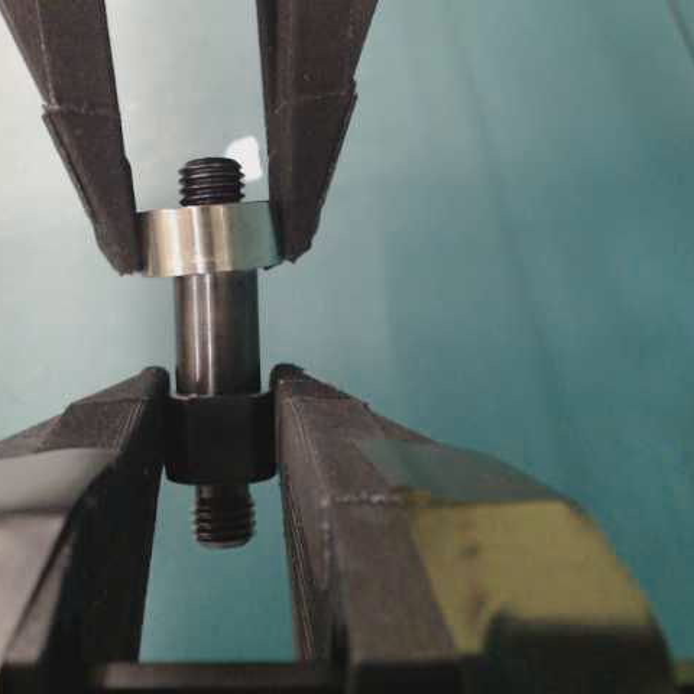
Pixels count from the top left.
> Longest side of the washer — how long (cm)? Reply in plain English.
I'd guess 2.2 centimeters.
> Tell me the width of the washer in the real world. (Unit: cm) Reply in plain English.
It's about 1.1 centimeters across.
> How far from the camera would you say the shaft is (cm)? Reply in plain English.
Looks like 15.8 centimeters.
> distance camera the washer
(Unit: cm) Reply in plain English.
Roughly 15.5 centimeters.
